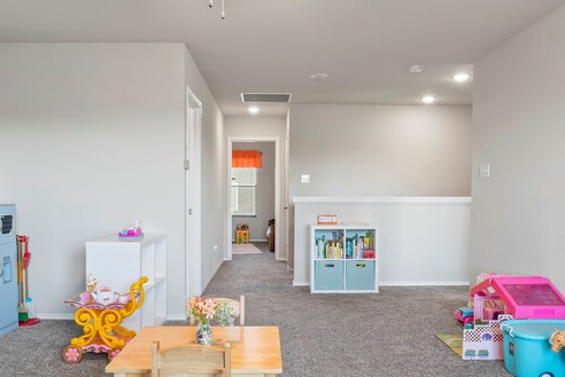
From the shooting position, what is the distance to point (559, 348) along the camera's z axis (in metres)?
2.74

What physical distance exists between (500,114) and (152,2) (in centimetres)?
316

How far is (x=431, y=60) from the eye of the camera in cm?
473

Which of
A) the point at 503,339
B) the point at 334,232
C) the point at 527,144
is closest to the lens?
the point at 503,339

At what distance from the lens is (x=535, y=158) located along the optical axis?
12.1 feet

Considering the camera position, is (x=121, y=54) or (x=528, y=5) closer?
(x=528, y=5)

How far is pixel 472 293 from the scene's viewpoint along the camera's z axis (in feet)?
12.8

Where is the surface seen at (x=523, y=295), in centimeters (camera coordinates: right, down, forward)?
(175, 78, 333)

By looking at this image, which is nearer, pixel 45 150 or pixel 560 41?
pixel 560 41

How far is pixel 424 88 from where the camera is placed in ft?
19.4

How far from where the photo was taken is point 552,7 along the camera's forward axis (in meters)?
3.43

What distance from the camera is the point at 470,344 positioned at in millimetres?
3223

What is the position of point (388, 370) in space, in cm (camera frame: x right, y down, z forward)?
(71, 122, 302)

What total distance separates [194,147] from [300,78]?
4.84 feet

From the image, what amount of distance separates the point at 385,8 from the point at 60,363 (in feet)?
11.3

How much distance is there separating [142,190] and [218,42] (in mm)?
1521

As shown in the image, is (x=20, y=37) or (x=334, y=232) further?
(x=334, y=232)

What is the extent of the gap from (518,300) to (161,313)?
9.68 feet

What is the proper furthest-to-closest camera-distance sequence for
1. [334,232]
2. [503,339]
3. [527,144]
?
[334,232], [527,144], [503,339]

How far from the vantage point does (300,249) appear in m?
5.81

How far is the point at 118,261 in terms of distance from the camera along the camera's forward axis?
3.45m

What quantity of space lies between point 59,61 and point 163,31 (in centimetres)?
111

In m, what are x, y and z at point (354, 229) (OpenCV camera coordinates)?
(0.89, 0.51, 5.64)
